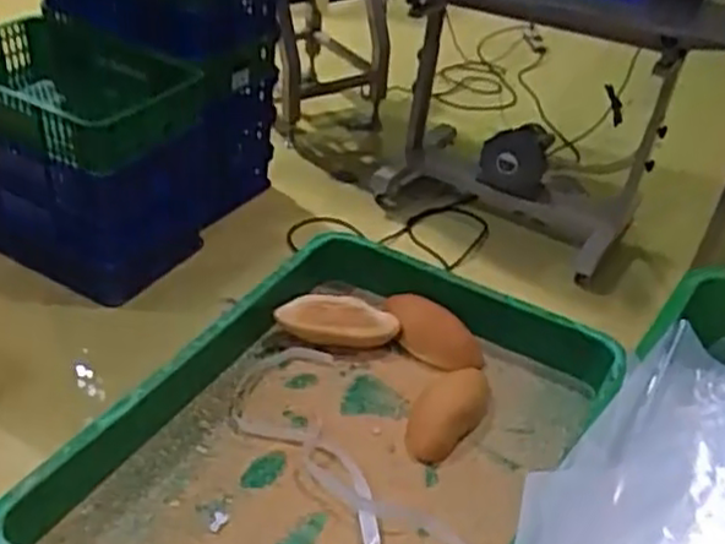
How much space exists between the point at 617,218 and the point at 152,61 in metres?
1.56

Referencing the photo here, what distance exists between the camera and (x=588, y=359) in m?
1.02

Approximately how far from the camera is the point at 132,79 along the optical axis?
2.27m

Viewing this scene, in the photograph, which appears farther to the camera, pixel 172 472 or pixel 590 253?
pixel 590 253

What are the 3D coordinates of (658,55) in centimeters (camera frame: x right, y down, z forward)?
(72.2, -52.6, 209.0)

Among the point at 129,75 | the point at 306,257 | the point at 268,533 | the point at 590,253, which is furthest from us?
the point at 590,253

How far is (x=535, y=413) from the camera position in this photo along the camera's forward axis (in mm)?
973

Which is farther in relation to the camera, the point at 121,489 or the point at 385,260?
the point at 385,260

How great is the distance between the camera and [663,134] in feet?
7.82

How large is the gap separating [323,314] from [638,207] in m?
1.95

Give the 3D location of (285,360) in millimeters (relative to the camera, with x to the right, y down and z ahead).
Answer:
(-95, 110, 1013)

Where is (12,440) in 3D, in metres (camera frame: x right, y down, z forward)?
(-0.810, 0.390, 1.874)

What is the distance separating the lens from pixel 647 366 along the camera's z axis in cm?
67.5

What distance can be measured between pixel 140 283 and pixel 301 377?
55.19 inches

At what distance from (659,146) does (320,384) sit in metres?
1.80

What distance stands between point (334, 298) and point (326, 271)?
55 mm

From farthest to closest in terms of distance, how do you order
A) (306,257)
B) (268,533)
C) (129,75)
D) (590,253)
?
1. (590,253)
2. (129,75)
3. (306,257)
4. (268,533)

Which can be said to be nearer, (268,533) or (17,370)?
(268,533)

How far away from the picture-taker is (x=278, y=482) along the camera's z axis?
0.85 meters

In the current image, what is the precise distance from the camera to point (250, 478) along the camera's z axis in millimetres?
856

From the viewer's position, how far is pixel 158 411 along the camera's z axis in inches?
36.13

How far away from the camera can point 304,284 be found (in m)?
1.05

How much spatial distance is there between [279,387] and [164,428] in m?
0.15
